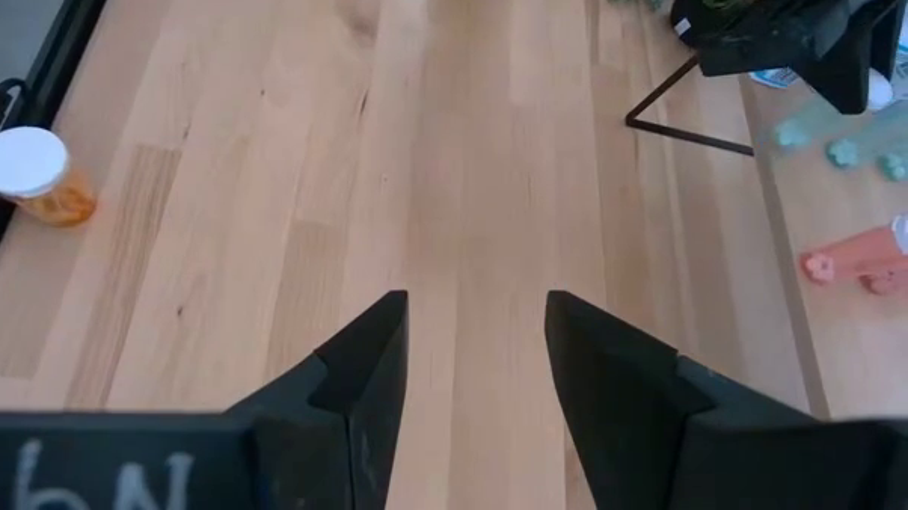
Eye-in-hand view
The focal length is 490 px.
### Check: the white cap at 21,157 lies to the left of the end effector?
Yep.

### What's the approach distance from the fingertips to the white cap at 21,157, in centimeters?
19.9 centimeters or so.

